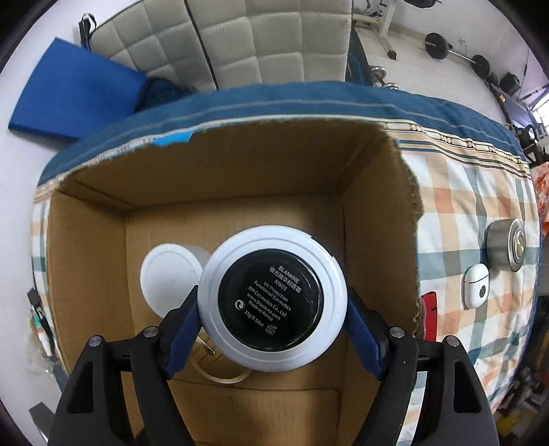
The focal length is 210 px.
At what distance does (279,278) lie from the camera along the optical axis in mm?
94

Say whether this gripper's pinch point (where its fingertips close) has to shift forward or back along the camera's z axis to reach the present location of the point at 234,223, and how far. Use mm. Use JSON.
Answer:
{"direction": "forward", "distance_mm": 68}

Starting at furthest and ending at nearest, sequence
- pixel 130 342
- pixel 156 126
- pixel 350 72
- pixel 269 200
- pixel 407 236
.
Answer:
pixel 350 72
pixel 156 126
pixel 269 200
pixel 407 236
pixel 130 342

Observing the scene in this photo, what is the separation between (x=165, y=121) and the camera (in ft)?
0.712

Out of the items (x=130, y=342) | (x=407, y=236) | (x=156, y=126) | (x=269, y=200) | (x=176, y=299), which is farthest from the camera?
(x=156, y=126)

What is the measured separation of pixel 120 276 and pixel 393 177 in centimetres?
26.3

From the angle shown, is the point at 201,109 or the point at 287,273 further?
the point at 201,109

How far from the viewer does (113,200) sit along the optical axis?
165mm

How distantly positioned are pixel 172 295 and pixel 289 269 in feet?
0.381

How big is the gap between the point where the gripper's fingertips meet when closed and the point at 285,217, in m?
0.083

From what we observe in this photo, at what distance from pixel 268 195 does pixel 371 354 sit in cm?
16.1

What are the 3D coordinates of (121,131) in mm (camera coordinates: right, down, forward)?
(-222, -149, 226)

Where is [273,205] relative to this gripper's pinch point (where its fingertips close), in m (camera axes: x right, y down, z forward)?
(-0.001, -0.062, 0.067)

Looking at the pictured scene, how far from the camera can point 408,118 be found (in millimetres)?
187

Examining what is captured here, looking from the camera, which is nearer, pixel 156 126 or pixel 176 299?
pixel 176 299

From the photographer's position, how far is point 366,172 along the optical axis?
0.407ft

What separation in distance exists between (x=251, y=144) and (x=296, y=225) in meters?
0.098

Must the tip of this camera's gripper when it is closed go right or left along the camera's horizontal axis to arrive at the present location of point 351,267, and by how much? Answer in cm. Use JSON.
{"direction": "right", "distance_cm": 6.8}

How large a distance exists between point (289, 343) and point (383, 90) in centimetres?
28.8

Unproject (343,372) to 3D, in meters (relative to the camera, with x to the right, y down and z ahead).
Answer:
(0.074, 0.146, 0.177)

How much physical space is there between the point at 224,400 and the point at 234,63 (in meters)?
0.717

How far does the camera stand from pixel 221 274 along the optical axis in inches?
3.77

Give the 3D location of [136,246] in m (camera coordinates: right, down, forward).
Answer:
(-0.153, 0.015, 0.202)

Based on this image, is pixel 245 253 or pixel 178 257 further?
pixel 178 257

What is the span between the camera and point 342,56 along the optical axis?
1.386 feet

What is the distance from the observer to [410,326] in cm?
7.8

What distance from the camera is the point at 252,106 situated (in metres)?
0.208
